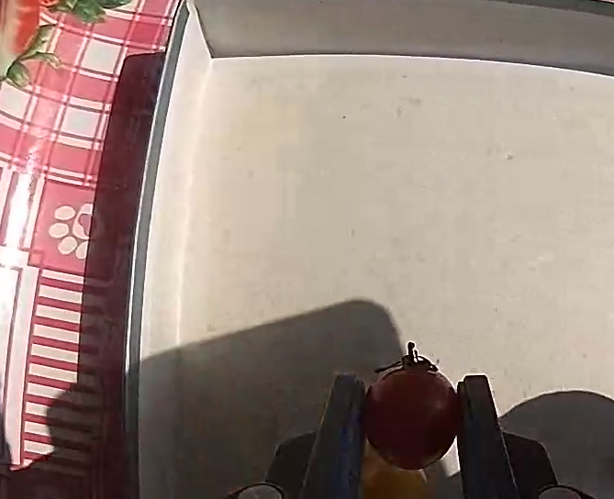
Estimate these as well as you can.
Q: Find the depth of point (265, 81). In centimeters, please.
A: 18.9 cm.
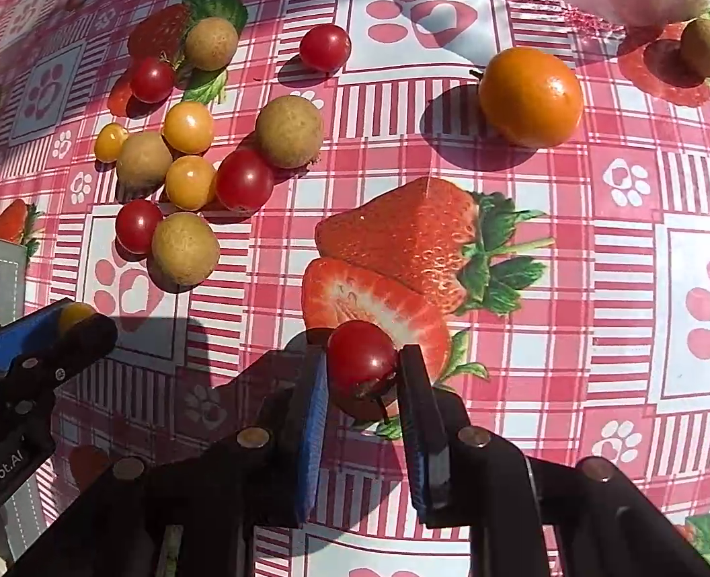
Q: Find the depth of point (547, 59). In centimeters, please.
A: 10.5 cm.
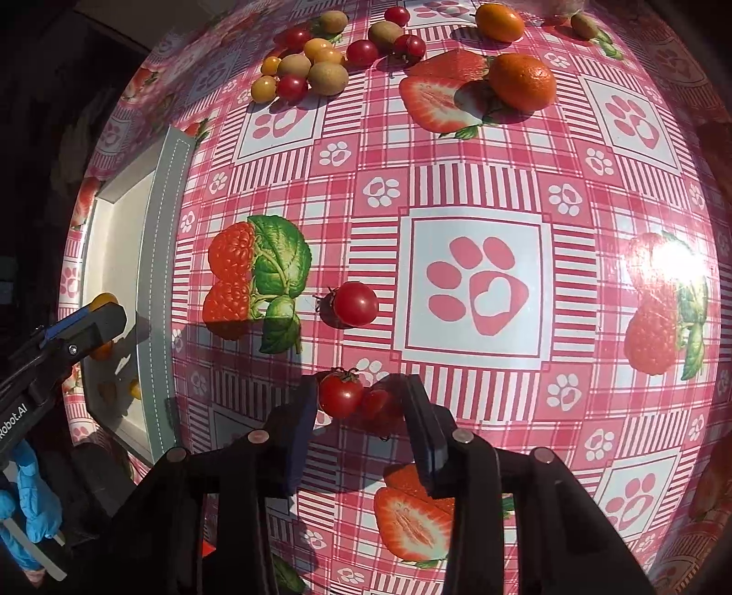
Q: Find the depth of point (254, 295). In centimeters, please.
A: 16.0 cm.
